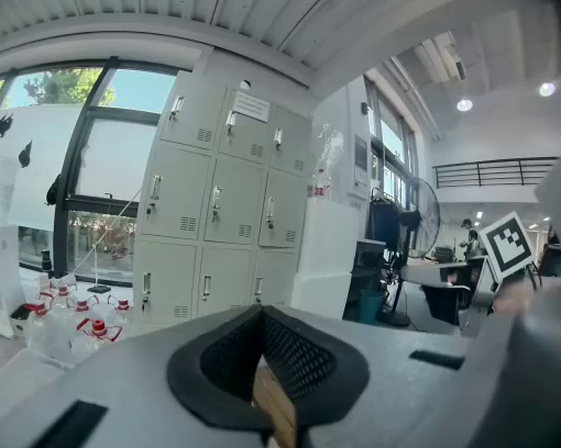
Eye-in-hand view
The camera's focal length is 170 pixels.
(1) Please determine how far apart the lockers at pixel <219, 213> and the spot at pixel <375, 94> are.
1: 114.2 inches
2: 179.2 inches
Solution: 2
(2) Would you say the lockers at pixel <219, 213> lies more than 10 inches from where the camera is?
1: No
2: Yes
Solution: 2
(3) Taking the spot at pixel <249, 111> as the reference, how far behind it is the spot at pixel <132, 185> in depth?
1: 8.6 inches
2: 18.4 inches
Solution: 1
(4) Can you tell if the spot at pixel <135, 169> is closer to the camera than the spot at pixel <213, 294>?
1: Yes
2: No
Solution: 2
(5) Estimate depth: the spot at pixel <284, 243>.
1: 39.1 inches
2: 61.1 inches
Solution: 1
